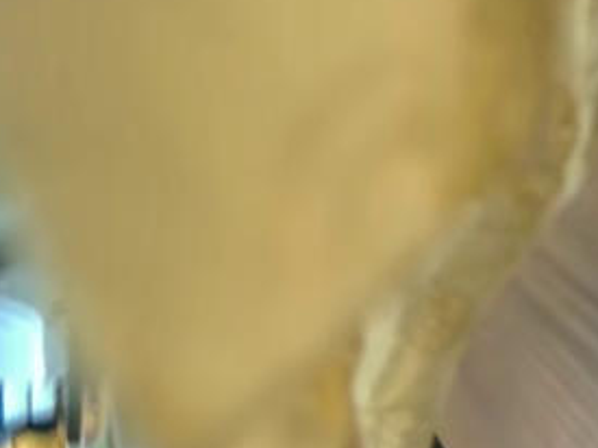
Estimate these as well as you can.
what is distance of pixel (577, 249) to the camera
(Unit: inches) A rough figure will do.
11 in
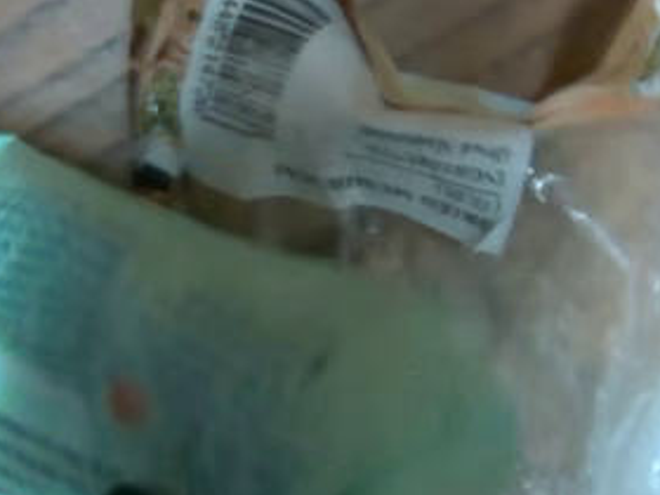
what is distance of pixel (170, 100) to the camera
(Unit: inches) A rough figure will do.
5 in
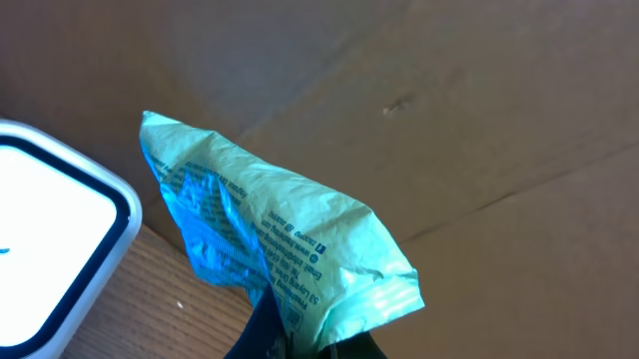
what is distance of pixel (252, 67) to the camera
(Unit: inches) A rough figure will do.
8 in
